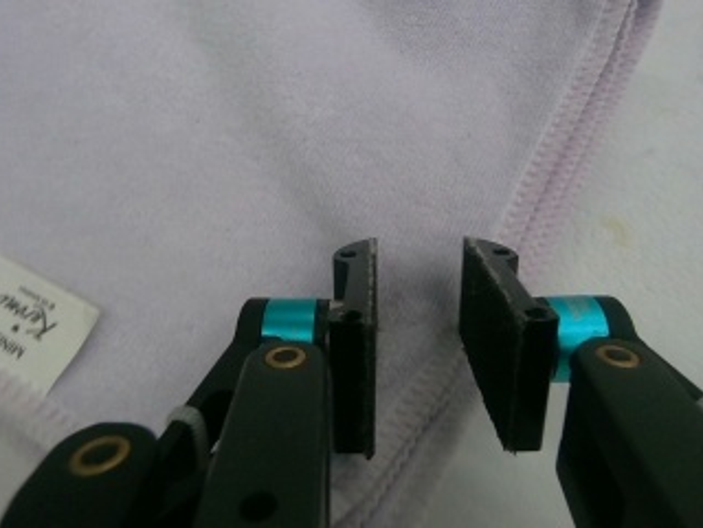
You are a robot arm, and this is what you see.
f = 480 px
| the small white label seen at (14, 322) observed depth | 14 centimetres |
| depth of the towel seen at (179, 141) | 17 centimetres |
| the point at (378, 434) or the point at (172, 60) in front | the point at (378, 434) |
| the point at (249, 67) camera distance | 18 centimetres |
